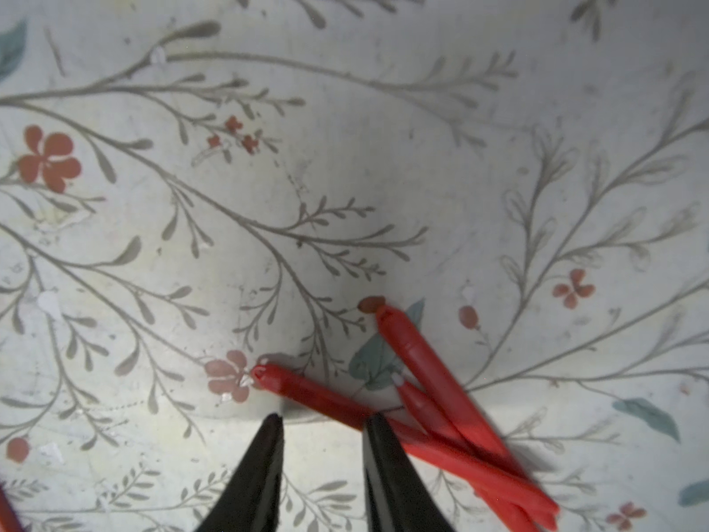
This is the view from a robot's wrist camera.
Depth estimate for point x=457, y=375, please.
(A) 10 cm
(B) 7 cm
(A)
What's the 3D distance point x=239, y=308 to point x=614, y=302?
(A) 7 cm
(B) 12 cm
(B)
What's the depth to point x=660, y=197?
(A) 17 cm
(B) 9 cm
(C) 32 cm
(B)
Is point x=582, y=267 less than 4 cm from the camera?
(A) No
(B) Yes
(A)
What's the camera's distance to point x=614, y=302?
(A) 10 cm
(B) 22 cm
(A)
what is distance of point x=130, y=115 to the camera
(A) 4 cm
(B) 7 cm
(B)
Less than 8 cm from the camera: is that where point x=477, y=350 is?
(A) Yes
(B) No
(B)
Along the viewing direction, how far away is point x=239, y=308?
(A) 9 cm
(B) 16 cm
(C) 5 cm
(A)
